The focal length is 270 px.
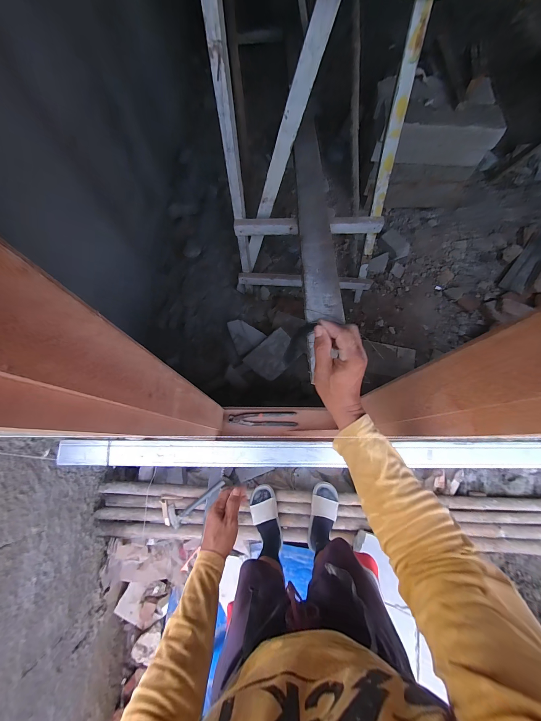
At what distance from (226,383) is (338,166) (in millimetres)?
1822

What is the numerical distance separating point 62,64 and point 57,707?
237.9 cm

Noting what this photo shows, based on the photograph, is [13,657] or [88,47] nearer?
[13,657]

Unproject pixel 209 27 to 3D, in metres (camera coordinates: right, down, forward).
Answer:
(-0.141, -0.765, 0.624)

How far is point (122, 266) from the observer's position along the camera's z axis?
59.60 inches

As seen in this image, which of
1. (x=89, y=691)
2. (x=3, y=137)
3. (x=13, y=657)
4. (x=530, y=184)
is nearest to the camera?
(x=13, y=657)

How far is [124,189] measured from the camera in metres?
1.444

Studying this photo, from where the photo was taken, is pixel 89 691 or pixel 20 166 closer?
pixel 20 166

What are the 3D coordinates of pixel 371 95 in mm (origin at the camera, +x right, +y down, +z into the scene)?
(513, -1349, 1384)

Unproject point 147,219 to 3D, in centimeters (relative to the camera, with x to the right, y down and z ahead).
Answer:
(-73.8, -85.1, 163.4)

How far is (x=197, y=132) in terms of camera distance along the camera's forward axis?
1.719 m

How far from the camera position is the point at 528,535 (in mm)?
1141

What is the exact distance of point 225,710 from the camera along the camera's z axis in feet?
0.770

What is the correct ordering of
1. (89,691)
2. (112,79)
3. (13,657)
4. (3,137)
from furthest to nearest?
(112,79)
(89,691)
(3,137)
(13,657)

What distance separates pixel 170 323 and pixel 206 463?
1.039 m

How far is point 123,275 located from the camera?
1.520 m

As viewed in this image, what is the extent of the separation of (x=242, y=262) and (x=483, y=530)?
1.599 m

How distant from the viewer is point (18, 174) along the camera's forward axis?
0.959 m

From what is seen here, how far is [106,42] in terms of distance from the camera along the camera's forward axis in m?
1.266

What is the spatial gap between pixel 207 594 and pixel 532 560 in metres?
1.462

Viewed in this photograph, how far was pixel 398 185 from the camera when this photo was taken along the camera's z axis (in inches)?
64.48

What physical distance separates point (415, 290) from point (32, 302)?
6.051 feet
